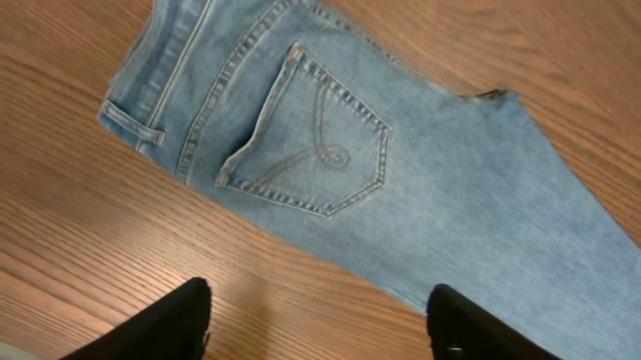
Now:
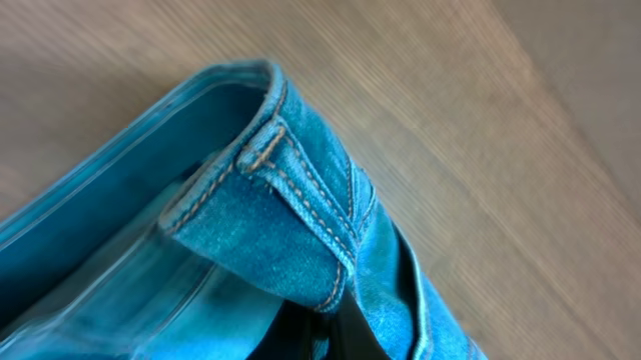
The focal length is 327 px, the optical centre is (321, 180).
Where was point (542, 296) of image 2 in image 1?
[611, 19]
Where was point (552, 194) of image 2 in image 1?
out of view
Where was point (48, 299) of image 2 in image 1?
out of view
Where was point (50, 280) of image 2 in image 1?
out of view
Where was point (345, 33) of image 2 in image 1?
out of view
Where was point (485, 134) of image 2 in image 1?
out of view
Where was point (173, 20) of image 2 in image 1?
out of view
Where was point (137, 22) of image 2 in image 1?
out of view
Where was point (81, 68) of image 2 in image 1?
out of view
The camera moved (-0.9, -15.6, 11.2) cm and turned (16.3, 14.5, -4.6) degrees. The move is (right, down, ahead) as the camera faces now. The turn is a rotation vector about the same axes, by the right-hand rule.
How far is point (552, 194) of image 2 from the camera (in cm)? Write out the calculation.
In image 1: out of view, so can't triangulate
Estimated depth ~ 34.0 cm
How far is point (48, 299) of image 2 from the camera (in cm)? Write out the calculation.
In image 1: out of view, so can't triangulate
Estimated depth ~ 17.0 cm
